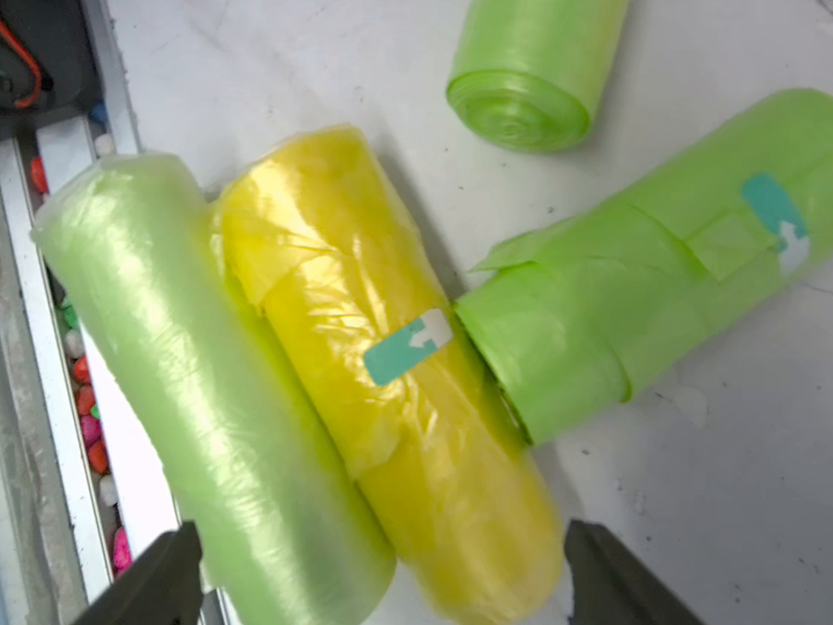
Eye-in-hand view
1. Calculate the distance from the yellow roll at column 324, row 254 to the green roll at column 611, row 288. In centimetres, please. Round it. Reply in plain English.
About 8 cm apart.
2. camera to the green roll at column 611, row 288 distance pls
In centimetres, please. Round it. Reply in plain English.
Somewhere near 14 cm.
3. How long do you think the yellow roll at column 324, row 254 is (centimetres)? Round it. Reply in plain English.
Around 14 cm, longest side.
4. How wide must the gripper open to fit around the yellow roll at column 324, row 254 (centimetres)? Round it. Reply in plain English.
I'd say 5 cm.
